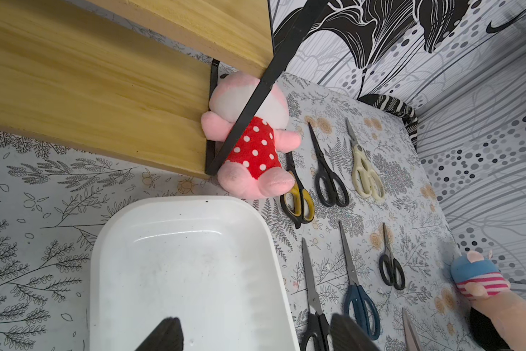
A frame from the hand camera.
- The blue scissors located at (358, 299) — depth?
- 36.6 centimetres.
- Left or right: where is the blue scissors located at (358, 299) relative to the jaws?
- My answer: right.
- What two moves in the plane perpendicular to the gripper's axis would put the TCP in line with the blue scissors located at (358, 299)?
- Go 16.1 centimetres right and 21.6 centimetres down.
